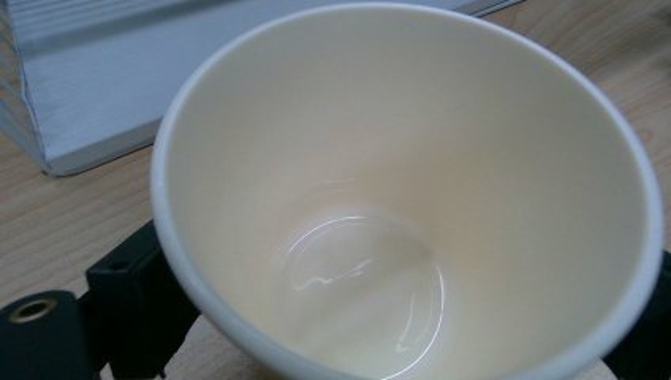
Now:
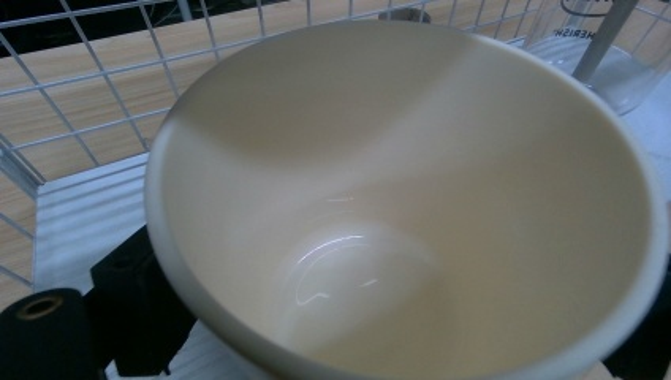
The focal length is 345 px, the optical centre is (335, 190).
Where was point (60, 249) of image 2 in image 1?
[35, 32]
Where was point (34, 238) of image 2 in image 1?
[11, 27]
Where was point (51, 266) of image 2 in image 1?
[30, 40]
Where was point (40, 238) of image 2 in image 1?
[16, 27]
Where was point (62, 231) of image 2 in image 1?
[34, 24]
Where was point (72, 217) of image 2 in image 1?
[40, 16]
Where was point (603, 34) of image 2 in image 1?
out of view
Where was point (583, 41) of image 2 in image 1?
out of view
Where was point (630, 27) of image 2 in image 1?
out of view
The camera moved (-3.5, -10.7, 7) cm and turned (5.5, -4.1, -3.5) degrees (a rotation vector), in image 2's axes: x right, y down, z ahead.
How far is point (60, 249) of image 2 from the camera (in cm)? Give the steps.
Match in image 1: (35, 32)
Lens distortion: small
With the camera's turn undone = (35, 32) rotated by (-5.5, 4.1, 3.5) degrees = (94, 62)
Disparity in y = 62 - 249 = -187 px
Pixels from centre = 62 - 190 = -128 px
Depth = (focal length * move down - pixels from centre * move ahead) / disparity = (345 * (-10.7) - (-128) * 7) / (-187) = (-3691.5 - (-896)) / (-187) = -2795.5 / (-187) = 14.9 cm
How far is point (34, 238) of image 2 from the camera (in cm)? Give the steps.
Match in image 1: (11, 27)
Lens distortion: small
With the camera's turn undone = (11, 27) rotated by (-5.5, 4.1, 3.5) degrees = (74, 57)
Disparity in y = 57 - 238 = -181 px
Pixels from centre = 57 - 190 = -133 px
Depth = (focal length * move down - pixels from centre * move ahead) / disparity = (345 * (-10.7) - (-133) * 7) / (-181) = (-3691.5 - (-931)) / (-181) = -2760.5 / (-181) = 15.3 cm
